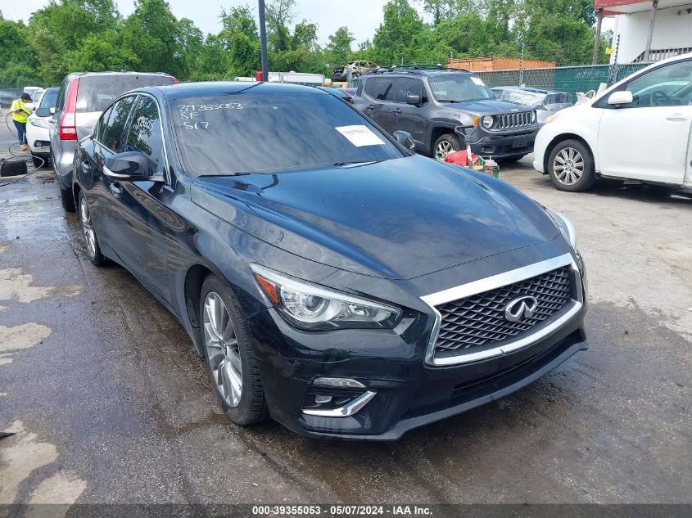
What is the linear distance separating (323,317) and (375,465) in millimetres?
811

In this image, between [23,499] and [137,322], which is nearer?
[23,499]

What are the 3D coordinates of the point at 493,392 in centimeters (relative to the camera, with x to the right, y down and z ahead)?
(65, 59, 260)

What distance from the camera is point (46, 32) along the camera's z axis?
5619 centimetres

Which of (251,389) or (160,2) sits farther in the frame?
(160,2)

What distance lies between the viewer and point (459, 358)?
2424mm

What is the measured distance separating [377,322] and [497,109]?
9.08 metres

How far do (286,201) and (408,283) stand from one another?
3.01 ft

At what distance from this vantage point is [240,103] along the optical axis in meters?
3.98

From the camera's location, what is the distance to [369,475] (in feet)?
8.65

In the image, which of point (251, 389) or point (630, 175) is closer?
point (251, 389)

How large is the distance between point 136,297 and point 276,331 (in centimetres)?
290

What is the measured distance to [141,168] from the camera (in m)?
3.65

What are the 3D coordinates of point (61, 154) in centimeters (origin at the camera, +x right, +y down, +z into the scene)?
(-387, -143, 798)

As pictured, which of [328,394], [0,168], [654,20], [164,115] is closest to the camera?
[328,394]

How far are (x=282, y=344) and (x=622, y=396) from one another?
1.97 meters

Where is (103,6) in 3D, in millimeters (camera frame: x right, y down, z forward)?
(-22887, -23815, 55406)

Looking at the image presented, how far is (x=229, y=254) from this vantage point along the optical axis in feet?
9.00

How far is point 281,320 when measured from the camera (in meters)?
2.44

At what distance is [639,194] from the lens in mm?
8391

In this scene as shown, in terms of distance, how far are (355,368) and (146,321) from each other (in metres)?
2.62

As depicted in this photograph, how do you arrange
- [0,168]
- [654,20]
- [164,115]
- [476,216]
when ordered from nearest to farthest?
[476,216]
[164,115]
[0,168]
[654,20]

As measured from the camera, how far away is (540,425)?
9.71ft
